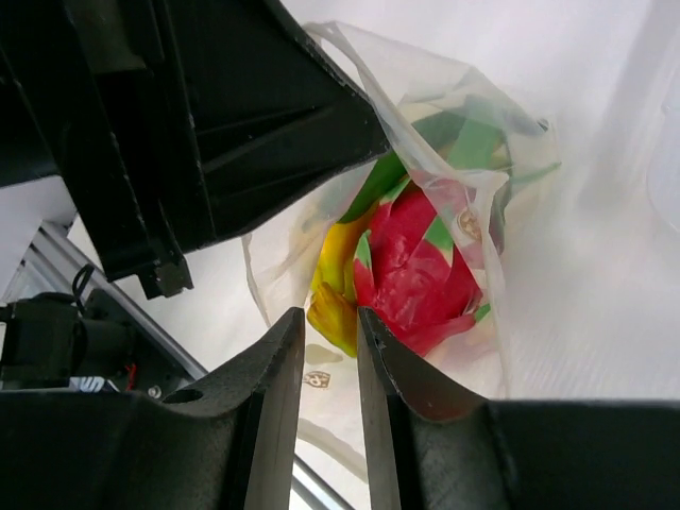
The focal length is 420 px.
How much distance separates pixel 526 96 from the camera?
335 millimetres

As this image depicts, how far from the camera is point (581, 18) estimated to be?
327 mm

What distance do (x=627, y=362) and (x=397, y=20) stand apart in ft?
1.183

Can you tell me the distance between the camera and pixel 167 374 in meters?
0.445

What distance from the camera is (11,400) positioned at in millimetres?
34

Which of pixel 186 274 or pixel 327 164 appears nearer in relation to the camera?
pixel 186 274

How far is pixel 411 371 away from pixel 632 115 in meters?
0.312

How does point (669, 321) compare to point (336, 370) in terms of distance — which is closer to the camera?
point (669, 321)

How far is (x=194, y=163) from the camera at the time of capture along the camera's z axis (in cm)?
9.4

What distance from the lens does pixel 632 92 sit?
299 mm

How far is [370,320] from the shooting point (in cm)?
12.7

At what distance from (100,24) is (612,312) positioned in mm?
315

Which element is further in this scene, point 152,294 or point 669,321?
point 669,321

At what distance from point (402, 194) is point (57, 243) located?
58.3cm

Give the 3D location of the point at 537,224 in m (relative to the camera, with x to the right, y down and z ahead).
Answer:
(0.148, -0.025, 0.311)

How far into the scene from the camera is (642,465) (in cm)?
3.1

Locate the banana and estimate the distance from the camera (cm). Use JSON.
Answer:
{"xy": [335, 292], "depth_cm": 28.7}

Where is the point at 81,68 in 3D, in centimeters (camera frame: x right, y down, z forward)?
(-4.1, -3.0, 6.5)
